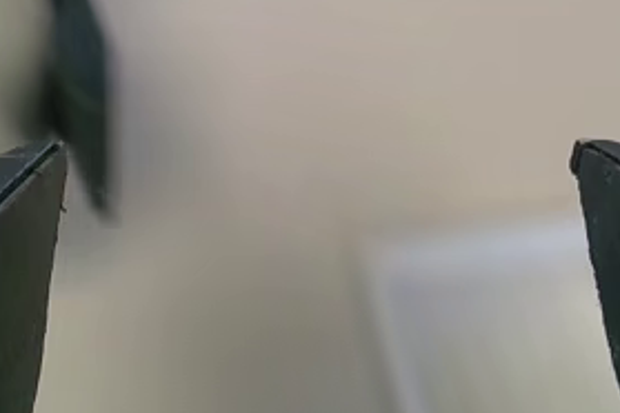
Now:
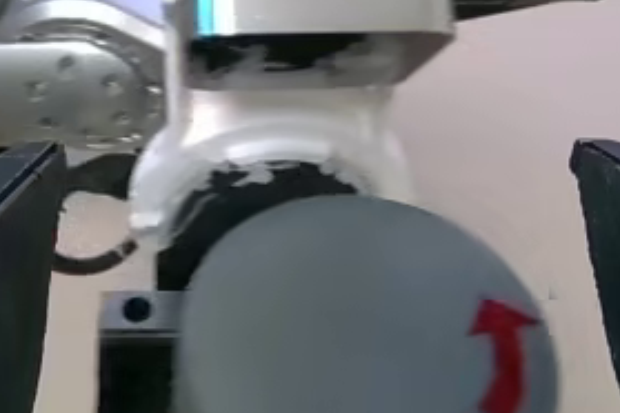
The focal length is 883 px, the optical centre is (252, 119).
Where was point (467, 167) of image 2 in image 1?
out of view
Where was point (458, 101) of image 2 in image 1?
out of view
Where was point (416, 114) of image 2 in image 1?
out of view
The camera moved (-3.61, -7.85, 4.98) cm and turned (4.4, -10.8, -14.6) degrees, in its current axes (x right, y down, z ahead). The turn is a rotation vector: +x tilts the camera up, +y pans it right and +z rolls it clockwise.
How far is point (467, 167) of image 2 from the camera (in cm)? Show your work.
In image 1: out of view, so can't triangulate
Estimated depth: about 42.4 cm
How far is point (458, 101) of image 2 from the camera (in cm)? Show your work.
In image 1: out of view, so can't triangulate
Estimated depth: about 46.5 cm
